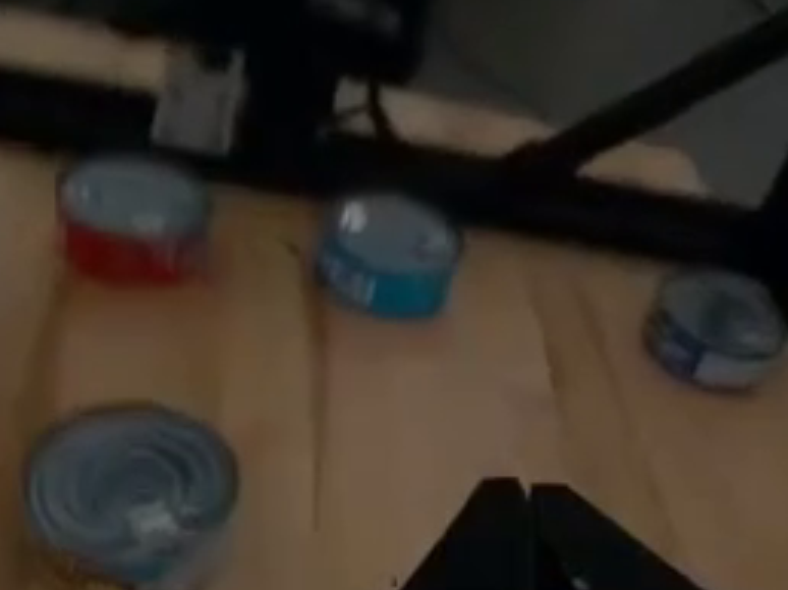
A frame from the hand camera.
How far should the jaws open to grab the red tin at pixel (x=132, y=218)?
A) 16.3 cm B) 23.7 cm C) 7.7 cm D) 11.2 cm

C)

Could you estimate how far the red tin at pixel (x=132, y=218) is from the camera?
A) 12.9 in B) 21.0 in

B)

